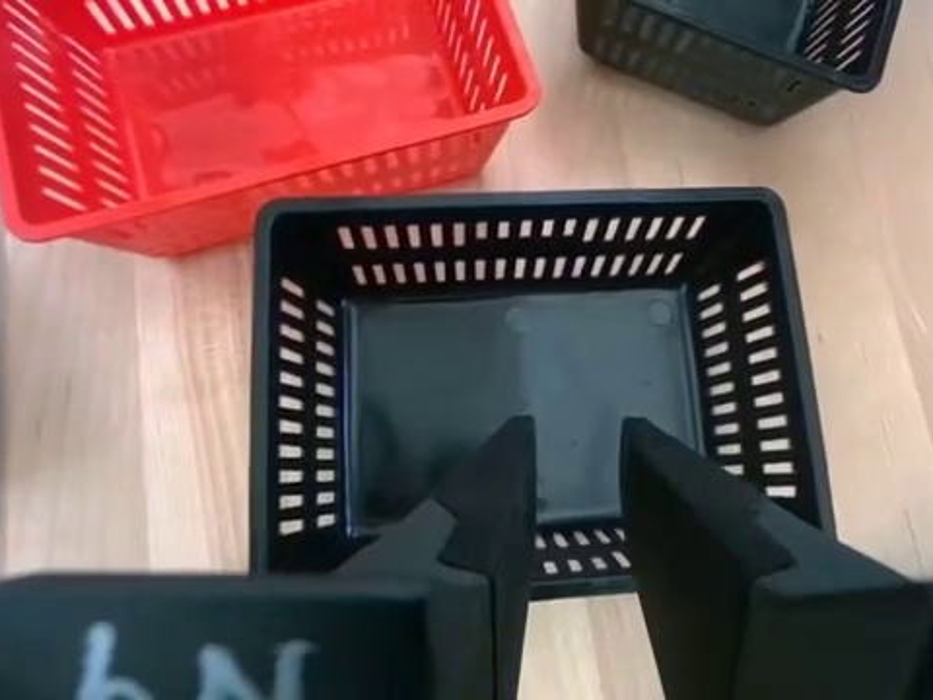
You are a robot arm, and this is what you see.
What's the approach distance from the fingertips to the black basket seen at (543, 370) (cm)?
11.7cm from the fingertips.
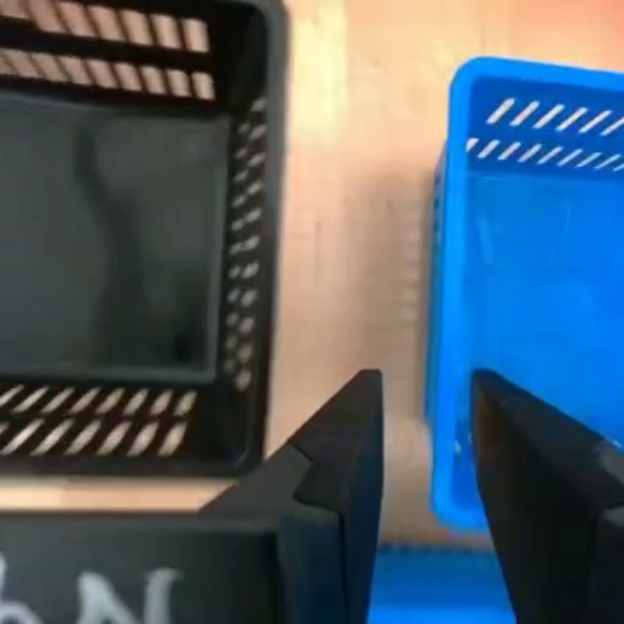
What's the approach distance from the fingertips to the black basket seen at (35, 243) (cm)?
6.4cm from the fingertips.
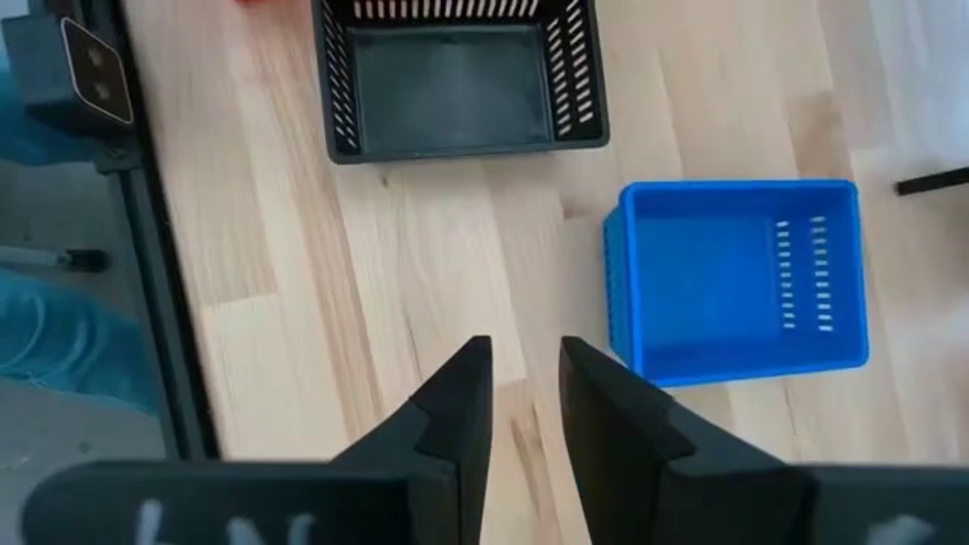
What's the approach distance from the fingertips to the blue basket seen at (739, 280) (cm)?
23.3cm from the fingertips.
